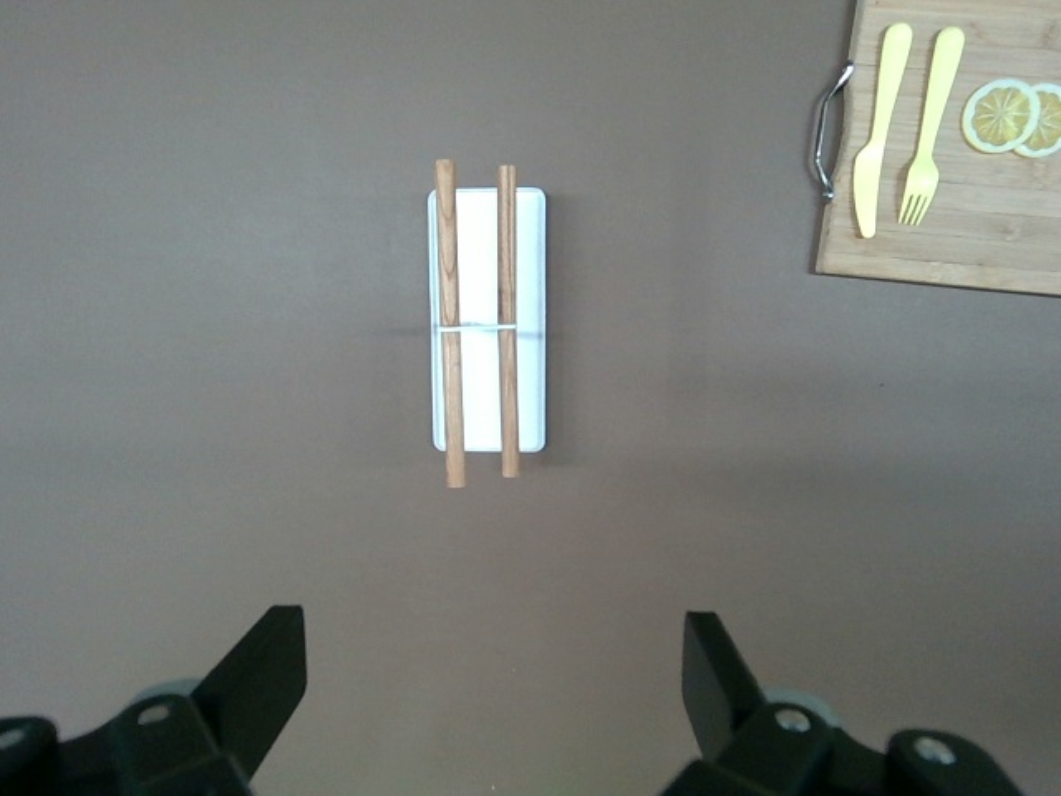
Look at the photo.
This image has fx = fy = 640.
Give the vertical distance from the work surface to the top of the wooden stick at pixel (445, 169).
It reaches 132 millimeters.
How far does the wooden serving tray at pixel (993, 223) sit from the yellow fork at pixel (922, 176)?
Looks like 77 millimeters.
